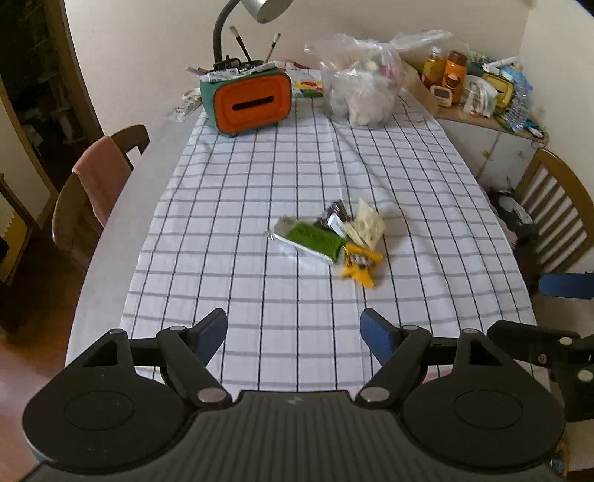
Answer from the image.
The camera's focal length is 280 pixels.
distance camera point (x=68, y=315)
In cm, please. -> 106 cm.
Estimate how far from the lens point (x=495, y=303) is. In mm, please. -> 357 mm.
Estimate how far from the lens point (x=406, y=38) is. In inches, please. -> 19 in.
